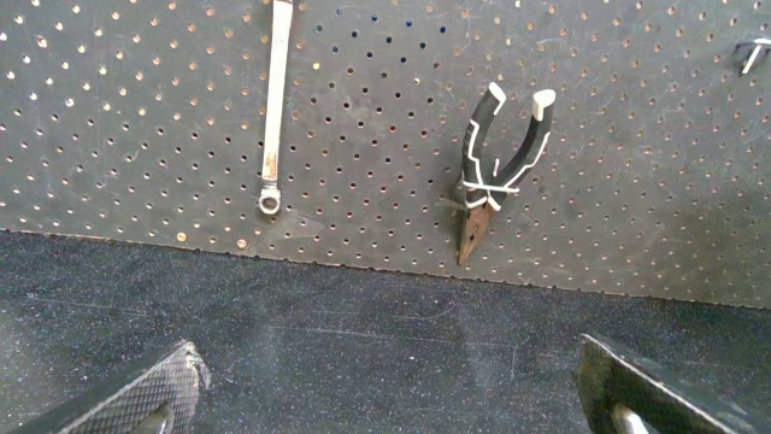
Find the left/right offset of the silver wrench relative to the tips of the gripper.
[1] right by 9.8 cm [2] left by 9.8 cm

2

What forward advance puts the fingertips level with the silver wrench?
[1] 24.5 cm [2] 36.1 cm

1

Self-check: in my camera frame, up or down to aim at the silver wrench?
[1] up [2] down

1

